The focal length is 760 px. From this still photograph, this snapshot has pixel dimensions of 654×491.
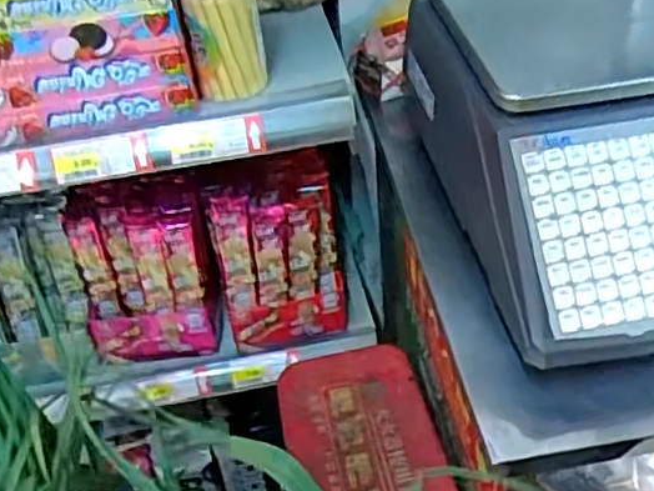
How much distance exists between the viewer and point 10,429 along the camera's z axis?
1.511 feet

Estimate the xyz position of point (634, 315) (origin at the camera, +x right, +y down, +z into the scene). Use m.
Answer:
(0.224, 0.051, 0.547)

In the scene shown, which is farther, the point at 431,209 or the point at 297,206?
the point at 297,206

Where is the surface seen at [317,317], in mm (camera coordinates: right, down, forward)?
(-12, 93, 977)

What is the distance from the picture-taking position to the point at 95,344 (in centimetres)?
96.2

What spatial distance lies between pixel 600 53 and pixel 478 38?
174 millimetres

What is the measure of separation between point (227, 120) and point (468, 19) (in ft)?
0.874

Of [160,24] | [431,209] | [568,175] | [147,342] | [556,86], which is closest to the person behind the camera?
[568,175]

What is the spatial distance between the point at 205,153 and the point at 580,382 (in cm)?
41.1

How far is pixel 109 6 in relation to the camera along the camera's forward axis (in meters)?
0.667

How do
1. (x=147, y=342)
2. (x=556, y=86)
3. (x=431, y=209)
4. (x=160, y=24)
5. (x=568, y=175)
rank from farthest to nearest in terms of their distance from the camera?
(x=147, y=342), (x=556, y=86), (x=431, y=209), (x=160, y=24), (x=568, y=175)

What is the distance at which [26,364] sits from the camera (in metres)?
0.952

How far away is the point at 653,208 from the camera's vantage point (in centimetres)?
56.2

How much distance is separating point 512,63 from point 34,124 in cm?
50.2

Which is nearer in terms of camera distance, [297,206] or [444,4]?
[444,4]

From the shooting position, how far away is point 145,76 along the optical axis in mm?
711

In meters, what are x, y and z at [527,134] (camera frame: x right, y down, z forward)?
(0.150, -0.083, 0.564)

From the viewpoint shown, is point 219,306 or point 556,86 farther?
point 219,306

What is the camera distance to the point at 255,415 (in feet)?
3.825

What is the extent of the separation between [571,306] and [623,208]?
87 mm

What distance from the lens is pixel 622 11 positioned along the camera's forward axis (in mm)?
838

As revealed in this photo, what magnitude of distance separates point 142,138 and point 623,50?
55.2cm

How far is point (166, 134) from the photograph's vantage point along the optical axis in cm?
74.3
